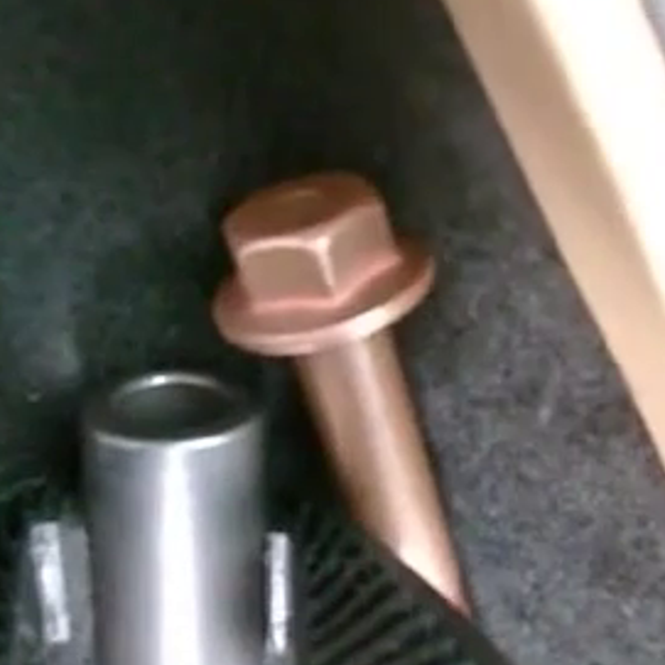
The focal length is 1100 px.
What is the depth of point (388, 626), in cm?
10.1
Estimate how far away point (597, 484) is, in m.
0.122
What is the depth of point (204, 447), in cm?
10.4
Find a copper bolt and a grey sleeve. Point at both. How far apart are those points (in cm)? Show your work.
Copper bolt: at (339, 379), depth ~ 11.2 cm
Grey sleeve: at (170, 472), depth ~ 10.4 cm
Difference across the image ~ 1.9 cm
Depth difference = 11.2 - 10.4 = 0.8 cm
Total distance = sqrt(difference across the image**2 + depth difference**2) = sqrt(1.9**2 + 0.8**2) = 2.1 cm
